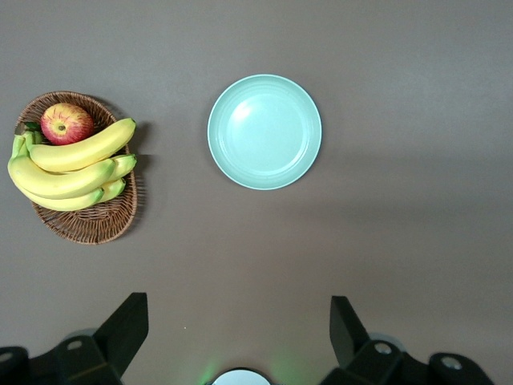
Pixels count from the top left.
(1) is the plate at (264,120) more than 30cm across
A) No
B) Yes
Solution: A
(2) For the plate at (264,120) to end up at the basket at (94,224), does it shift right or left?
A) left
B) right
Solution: A
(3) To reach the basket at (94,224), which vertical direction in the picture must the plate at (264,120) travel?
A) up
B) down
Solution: B
